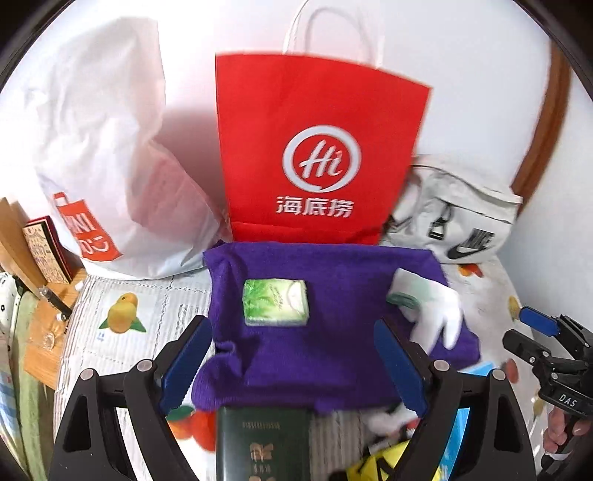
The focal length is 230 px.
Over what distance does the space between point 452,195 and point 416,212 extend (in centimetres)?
6.9

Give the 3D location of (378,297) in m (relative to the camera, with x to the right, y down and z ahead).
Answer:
(0.124, 0.058, 0.309)

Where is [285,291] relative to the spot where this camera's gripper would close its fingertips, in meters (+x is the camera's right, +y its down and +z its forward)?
(-0.009, 0.007, 0.143)

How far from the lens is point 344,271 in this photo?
0.333 metres

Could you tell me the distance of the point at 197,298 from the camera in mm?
285

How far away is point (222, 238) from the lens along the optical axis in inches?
13.01

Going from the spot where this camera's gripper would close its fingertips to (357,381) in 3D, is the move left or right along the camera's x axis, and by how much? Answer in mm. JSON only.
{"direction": "right", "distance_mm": 75}

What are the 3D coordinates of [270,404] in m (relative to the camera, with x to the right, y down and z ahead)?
(-0.020, 0.131, 0.170)

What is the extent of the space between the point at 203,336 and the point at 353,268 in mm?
272

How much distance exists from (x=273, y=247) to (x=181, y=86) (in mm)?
284

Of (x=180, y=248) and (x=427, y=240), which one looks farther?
(x=427, y=240)

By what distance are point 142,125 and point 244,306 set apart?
220 millimetres

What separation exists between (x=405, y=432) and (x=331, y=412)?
0.092 meters

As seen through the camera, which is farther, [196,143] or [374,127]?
[196,143]

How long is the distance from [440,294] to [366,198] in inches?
6.53

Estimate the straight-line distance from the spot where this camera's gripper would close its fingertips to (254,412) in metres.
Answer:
0.102

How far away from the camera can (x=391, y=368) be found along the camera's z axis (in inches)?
3.38

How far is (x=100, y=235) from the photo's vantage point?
0.178 metres

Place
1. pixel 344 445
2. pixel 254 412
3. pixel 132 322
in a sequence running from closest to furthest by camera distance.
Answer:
1. pixel 254 412
2. pixel 344 445
3. pixel 132 322

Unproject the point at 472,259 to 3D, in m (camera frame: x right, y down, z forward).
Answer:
(0.363, 0.004, 0.354)

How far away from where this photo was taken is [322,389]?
0.724 ft

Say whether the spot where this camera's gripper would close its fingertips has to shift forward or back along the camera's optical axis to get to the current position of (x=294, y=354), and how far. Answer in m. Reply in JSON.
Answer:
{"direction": "forward", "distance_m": 0.118}

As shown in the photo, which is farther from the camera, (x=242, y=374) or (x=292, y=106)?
(x=242, y=374)

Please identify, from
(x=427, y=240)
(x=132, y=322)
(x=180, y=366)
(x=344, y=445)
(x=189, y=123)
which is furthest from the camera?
(x=427, y=240)

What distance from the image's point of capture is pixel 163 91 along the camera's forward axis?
0.154 meters

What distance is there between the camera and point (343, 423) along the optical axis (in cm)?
20.1

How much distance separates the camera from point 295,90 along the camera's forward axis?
175 millimetres
